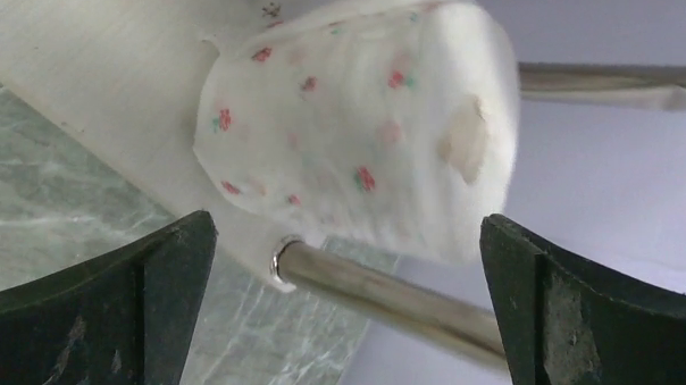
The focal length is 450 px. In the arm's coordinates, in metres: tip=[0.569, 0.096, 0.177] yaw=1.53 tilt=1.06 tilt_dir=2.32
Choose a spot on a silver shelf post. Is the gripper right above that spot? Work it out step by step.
Silver shelf post: pixel (391, 294)
Spot straight below the gripper: (191, 172)
Offset right in the picture ≈ 0.060 m
Offset up in the picture ≈ -0.063 m
Picture right, in the arm's axes = (cos(yaw), sin(yaw)) = (cos(1.53), sin(1.53)) = (0.041, 0.999)
Picture up, in the arm's axes = (-sin(yaw), cos(yaw)) = (-0.999, 0.041)
Move = offset right × picture right + offset up × picture up = 0.060 × (0.041, 0.999) + (-0.063) × (-0.999, 0.041) = (0.065, 0.057) m
Target = tip + move = (0.569, 0.096) + (0.065, 0.057) = (0.634, 0.153) m
Length of the move = √(0.065² + 0.057²) = 0.086 m
Lined up (within 0.02 m)? 0.086 ≥ 0.02, so no
